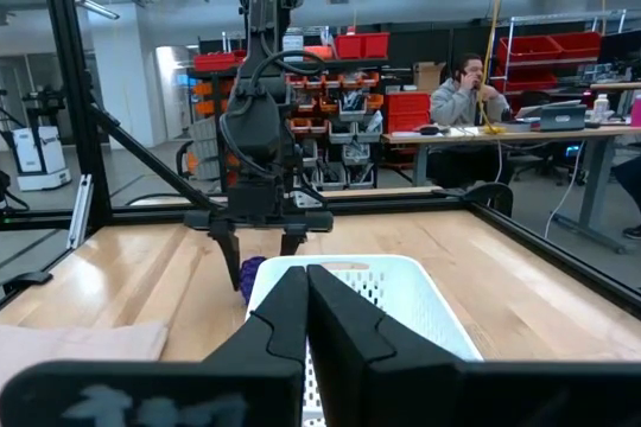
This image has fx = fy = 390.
Operator: Would you say the container at 387,278 is left or right of the gripper?
Robot: right
Operator: So how far away from us is the container at 387,278 in this picture? In millimeters, please. A rough figure will do. Number only.
Robot: 358
